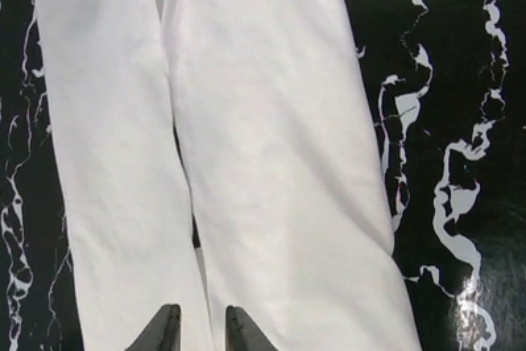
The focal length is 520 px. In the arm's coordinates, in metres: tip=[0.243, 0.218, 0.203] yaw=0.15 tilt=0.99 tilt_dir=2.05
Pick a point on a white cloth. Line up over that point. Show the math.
White cloth: pixel (208, 32)
Spot straight below the gripper: (338, 294)
Offset right in the image ~ -0.080 m
Offset up in the image ~ 0.174 m
Image right, in the arm's axes = (cos(yaw), sin(yaw)) = (cos(0.15), sin(0.15)) = (0.989, 0.149)
Image up, in the arm's axes = (-sin(yaw), cos(yaw)) = (-0.149, 0.989)
Move = offset right * image right + offset up * image up = -0.080 * (0.989, 0.149) + 0.174 * (-0.149, 0.989) = (-0.105, 0.160) m
New position = tip + move = (0.243, 0.218) + (-0.105, 0.160) = (0.138, 0.378) m
Length of the move = sqrt((-0.105)**2 + 0.160**2) = 0.191 m
Lined up before moving (within 0.02 m)? 0.191 >= 0.02, so no
